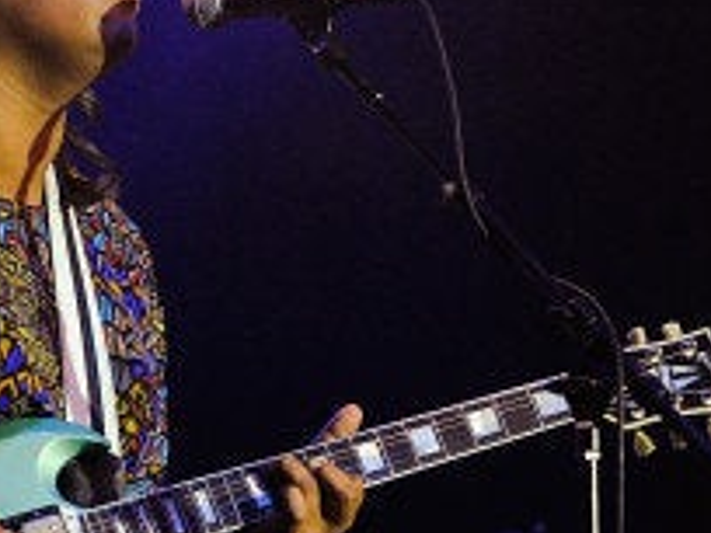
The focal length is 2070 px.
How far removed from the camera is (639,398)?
129 inches

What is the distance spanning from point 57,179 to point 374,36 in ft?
12.4

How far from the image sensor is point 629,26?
291 inches

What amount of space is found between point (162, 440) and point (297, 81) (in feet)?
12.8

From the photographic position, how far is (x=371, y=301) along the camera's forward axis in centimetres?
749

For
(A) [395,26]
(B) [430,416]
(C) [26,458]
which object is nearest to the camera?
(C) [26,458]

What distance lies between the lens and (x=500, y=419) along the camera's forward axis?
3.60 meters

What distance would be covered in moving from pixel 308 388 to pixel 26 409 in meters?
4.39

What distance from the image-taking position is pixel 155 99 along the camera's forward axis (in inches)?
280

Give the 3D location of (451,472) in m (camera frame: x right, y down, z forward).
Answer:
(0.36, 0.77, 7.80)

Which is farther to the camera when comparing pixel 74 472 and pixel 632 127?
pixel 632 127

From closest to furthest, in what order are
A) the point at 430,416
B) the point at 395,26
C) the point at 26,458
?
the point at 26,458, the point at 430,416, the point at 395,26

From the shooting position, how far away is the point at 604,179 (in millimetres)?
7596

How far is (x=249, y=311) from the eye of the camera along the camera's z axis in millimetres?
7373

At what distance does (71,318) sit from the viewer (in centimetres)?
332

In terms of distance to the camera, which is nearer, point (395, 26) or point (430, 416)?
point (430, 416)

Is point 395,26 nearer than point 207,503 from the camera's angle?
No

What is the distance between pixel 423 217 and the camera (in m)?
7.50

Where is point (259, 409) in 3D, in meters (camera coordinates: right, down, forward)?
(-0.34, 0.51, 7.39)

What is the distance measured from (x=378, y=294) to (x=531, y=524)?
1.08m

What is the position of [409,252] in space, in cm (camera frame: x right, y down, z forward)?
(20, -5, 751)

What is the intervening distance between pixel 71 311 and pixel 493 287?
14.2 ft

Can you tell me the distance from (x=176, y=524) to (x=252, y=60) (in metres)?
4.15
